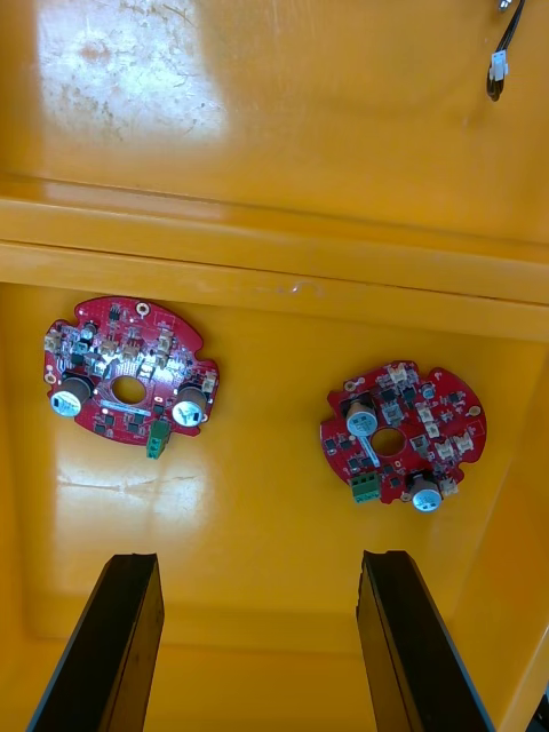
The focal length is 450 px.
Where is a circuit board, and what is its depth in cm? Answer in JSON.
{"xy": [437, 423], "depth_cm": 24.8}
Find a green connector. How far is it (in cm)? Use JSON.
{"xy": [159, 436], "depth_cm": 24.7}
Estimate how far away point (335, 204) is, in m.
0.220
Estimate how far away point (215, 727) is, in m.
0.288
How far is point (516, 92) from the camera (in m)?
0.205
